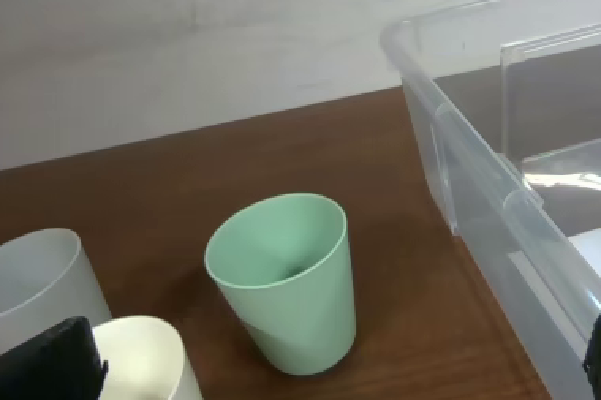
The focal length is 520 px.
the green cup z distance from camera: 319 mm
width of the green cup: 67 mm
physical length of the green cup: 101 mm
